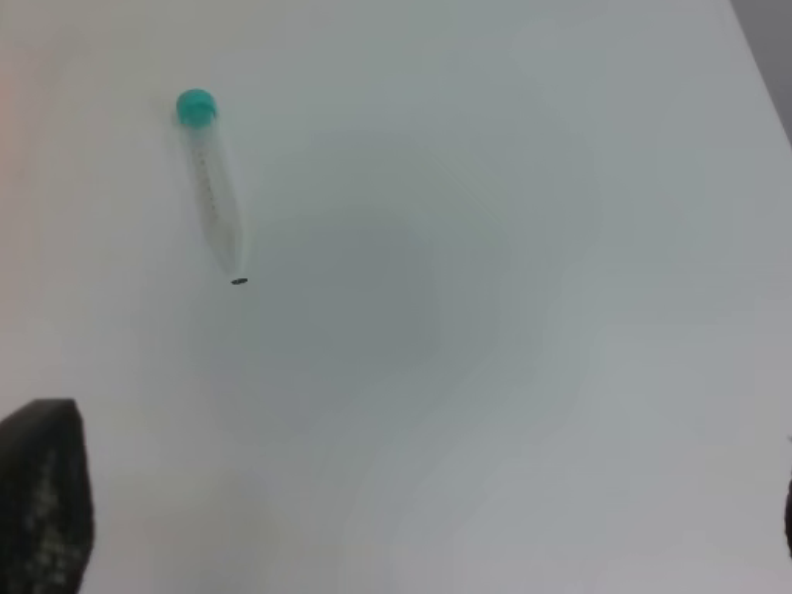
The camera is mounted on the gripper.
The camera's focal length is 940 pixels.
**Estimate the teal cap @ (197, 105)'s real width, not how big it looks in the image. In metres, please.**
0.019

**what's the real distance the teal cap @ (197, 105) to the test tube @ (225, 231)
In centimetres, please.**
7.7

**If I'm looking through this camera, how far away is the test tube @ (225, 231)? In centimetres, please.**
43.6

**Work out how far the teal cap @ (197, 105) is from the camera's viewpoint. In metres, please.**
0.475

